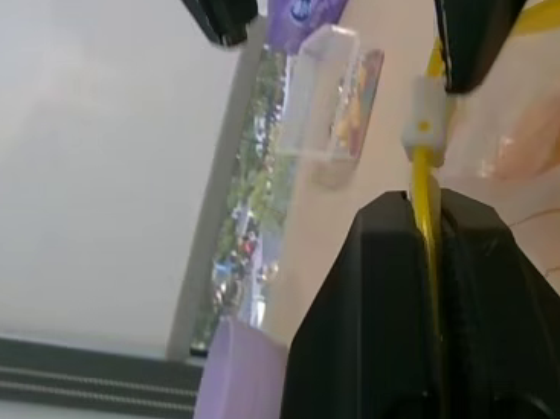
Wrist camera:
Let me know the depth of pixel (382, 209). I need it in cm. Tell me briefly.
Close to 8.4 centimetres.
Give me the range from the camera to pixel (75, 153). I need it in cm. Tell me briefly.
The depth is 72.6 centimetres.
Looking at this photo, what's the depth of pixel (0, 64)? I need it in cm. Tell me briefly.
It's about 70.5 centimetres away.
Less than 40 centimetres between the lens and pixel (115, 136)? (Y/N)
N
